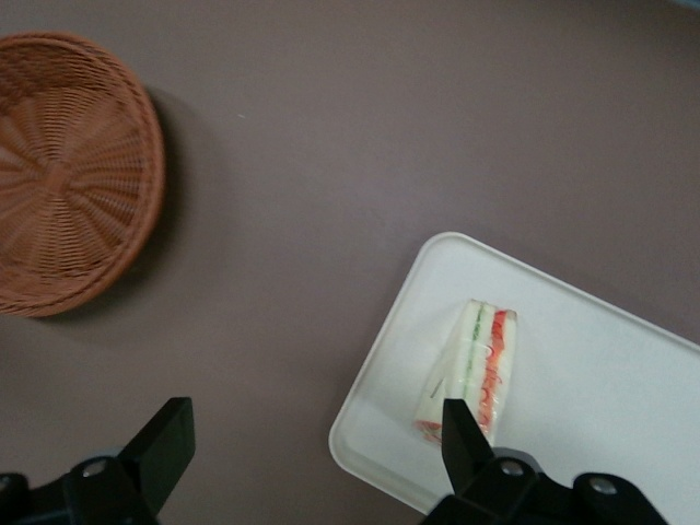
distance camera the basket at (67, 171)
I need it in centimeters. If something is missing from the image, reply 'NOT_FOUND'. ~46.6 centimetres
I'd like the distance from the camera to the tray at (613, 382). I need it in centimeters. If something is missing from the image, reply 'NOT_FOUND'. ~40.8 centimetres
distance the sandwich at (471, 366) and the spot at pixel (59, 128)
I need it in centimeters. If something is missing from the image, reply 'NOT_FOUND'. ~50.4 centimetres
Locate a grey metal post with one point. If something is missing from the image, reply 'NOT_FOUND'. NOT_FOUND
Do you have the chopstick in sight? nope
